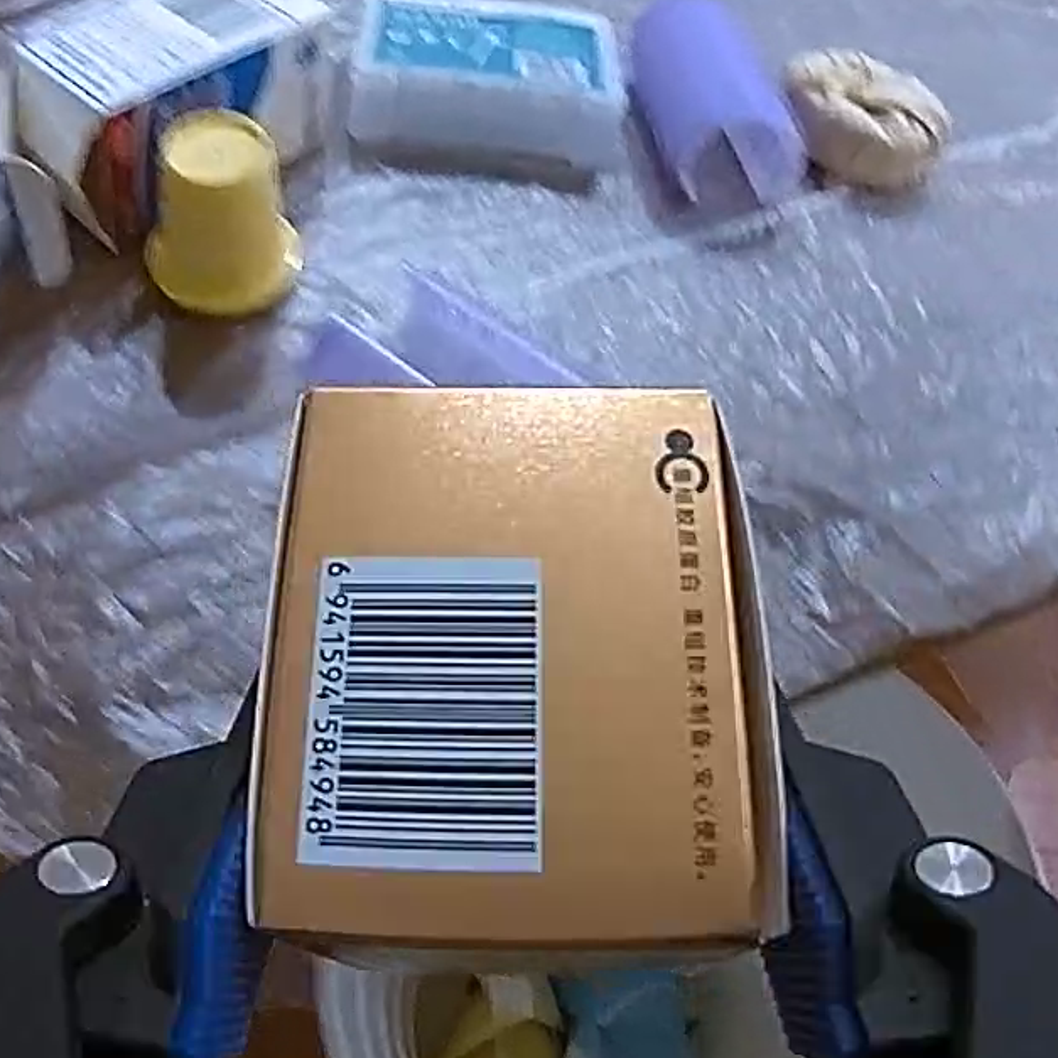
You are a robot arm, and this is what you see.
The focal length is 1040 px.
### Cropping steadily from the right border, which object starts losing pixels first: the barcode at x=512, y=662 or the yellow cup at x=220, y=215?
The barcode

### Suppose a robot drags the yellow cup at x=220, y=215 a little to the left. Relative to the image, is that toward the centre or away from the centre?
Away from the centre

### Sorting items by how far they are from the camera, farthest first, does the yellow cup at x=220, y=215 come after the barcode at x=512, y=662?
No

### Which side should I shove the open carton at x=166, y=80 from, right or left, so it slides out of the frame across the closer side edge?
Right

